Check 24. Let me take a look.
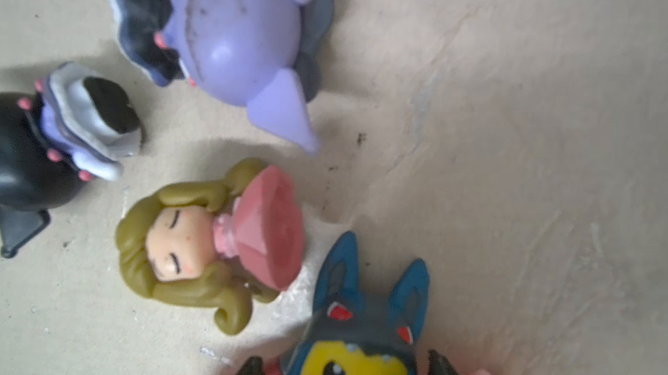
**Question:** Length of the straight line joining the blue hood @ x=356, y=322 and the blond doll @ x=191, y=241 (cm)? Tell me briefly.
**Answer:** Best guess: 5.0 cm.

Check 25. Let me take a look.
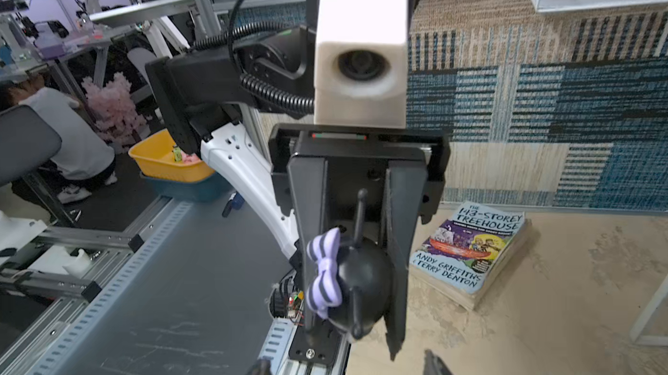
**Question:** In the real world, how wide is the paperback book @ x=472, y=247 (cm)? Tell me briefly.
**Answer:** About 12.9 cm across.

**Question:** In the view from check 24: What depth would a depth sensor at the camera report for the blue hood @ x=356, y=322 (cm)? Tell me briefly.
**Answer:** About 8.8 cm.

